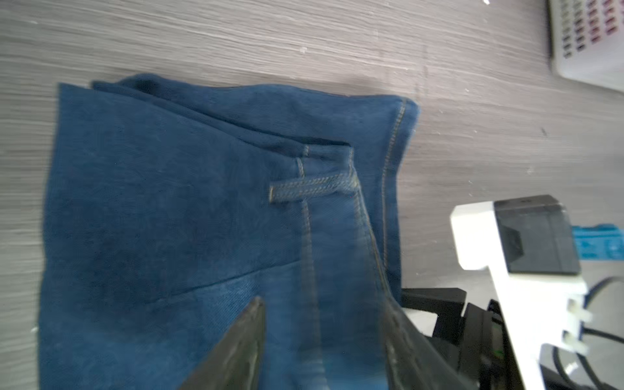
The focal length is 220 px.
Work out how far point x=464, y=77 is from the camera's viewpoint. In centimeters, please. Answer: The z-distance from the camera to point x=464, y=77 is 25.6 centimeters.
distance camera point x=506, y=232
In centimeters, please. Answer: The camera is separated from point x=506, y=232 by 10.1 centimeters.
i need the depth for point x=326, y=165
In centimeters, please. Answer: Point x=326, y=165 sits 17.7 centimeters from the camera.
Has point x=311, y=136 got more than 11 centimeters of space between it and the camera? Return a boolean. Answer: True
